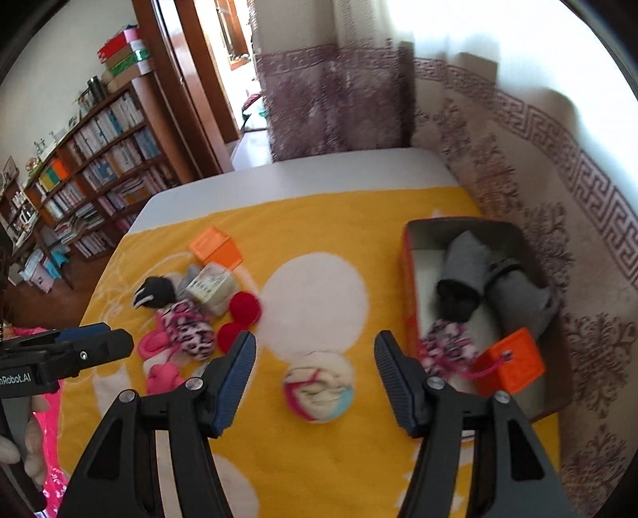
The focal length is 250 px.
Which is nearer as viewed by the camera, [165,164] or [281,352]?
[281,352]

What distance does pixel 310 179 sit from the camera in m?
0.468

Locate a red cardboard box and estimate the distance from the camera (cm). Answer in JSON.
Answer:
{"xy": [408, 279], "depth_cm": 24.3}

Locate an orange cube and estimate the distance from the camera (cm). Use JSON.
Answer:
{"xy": [514, 364], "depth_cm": 15.3}

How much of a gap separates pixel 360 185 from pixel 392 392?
0.403 m

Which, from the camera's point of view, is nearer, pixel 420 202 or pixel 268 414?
pixel 268 414

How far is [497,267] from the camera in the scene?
0.728ft

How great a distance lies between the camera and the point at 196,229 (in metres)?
0.424

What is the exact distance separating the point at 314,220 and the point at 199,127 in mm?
1299

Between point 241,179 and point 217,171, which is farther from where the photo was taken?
point 217,171

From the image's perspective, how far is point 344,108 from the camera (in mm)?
460

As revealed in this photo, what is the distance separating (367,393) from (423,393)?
0.169m

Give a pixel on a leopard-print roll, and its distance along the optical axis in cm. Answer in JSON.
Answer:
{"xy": [446, 344], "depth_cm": 19.5}

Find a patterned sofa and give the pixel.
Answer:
[558, 179]

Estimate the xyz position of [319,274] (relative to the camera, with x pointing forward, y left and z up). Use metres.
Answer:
(0.319, -0.007, -0.004)

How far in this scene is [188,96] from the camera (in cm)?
98.6

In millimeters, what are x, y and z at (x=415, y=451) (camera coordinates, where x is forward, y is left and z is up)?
(171, -96, -171)

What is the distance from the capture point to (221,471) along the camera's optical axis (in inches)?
7.02

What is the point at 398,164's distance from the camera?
1.508 ft

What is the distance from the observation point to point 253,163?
6.608 ft

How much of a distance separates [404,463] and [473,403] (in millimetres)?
170
